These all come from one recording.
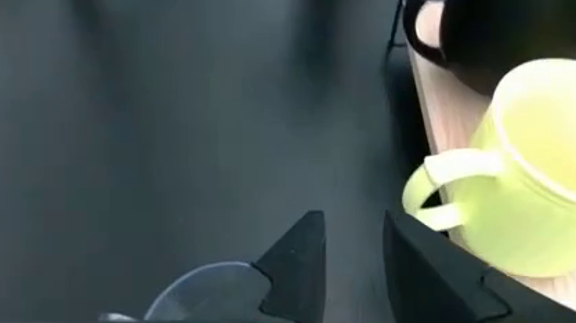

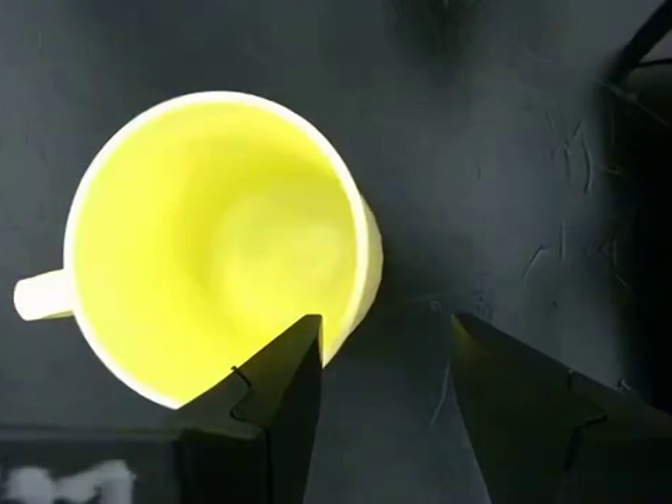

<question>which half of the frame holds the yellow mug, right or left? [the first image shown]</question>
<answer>right</answer>
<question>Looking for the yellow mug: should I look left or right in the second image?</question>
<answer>left</answer>
